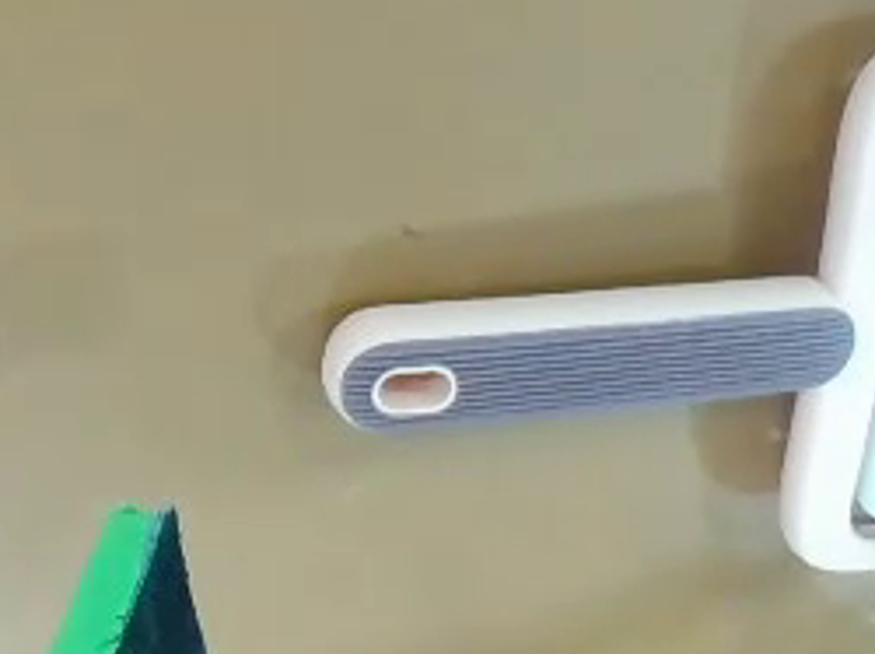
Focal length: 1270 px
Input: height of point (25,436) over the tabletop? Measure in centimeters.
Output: roughly 0.0 centimeters
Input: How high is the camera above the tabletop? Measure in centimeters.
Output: roughly 22.3 centimeters
